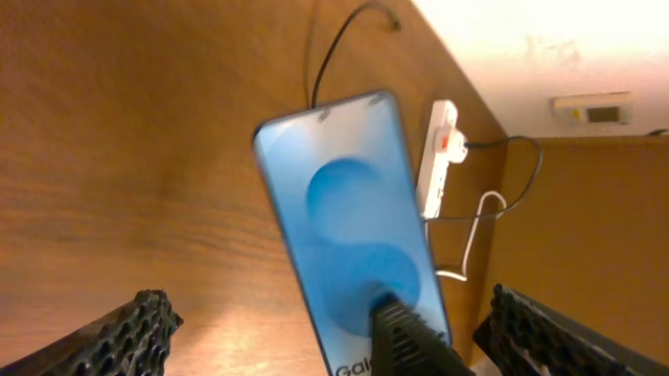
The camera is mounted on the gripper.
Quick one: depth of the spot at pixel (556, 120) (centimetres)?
Estimated at 77.8cm.
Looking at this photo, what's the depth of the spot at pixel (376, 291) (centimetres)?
I'd estimate 18.7cm.
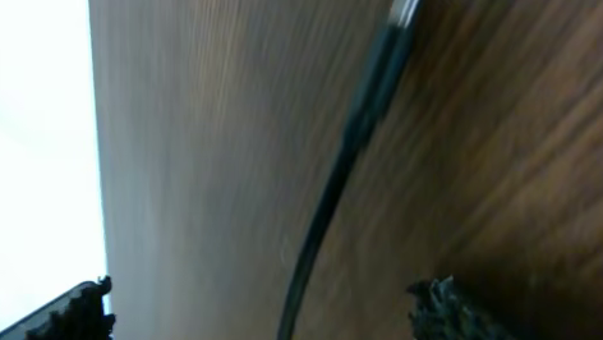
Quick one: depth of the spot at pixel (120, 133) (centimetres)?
Estimated at 27.2cm.
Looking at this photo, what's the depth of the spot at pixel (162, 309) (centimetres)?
I'd estimate 31.7cm.
